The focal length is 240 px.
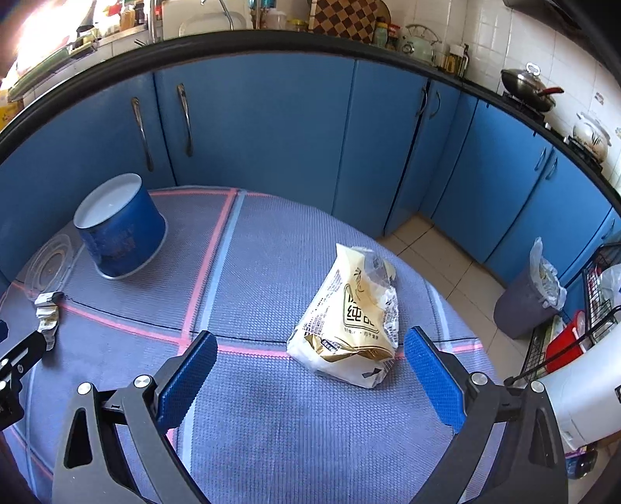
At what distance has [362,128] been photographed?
0.50m

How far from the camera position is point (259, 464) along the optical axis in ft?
0.29

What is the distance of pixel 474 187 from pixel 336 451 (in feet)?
3.75

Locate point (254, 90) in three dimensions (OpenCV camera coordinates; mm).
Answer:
(-86, -265, 288)

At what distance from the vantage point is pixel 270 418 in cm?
10.6

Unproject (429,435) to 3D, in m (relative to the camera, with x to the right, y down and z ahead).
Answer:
(0.069, 0.101, 0.099)

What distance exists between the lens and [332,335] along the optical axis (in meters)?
0.12

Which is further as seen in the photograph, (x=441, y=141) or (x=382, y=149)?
(x=441, y=141)

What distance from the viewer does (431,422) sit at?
104mm

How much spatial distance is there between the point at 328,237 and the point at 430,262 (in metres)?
0.98

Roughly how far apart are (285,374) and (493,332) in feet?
3.54

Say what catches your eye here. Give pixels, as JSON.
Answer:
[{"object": "plastic liner", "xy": [530, 297]}]

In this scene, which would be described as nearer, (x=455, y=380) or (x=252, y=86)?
(x=455, y=380)

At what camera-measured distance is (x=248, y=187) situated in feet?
1.36

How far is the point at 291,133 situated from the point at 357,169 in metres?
0.27

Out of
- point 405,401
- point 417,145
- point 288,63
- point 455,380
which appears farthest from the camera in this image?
point 417,145

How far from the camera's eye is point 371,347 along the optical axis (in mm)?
108

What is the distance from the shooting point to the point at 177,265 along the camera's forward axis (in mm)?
163
